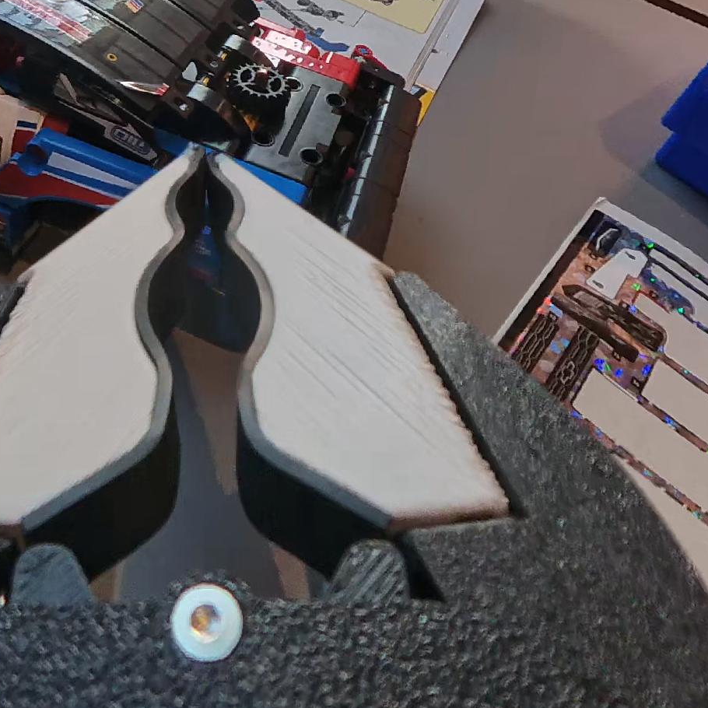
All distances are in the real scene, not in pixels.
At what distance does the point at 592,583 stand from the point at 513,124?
29.1 centimetres

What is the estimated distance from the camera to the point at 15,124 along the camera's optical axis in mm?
157

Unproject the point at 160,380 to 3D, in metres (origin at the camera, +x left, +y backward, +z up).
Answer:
(0.024, -0.078, -0.003)

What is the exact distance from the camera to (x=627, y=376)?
25.7 centimetres

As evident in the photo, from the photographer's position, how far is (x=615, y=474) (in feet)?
0.263

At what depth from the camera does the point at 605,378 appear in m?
0.253

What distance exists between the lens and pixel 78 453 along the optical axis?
0.068 m

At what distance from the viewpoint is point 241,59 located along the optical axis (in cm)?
19.3

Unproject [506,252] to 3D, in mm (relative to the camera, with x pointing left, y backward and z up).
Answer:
(-59, -271, 44)

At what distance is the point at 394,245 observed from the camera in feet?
0.823

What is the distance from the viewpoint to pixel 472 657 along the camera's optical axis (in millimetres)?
59

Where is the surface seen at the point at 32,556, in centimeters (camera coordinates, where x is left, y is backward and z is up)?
(3.1, -5.9, -1.9)

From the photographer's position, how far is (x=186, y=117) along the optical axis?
0.550 feet
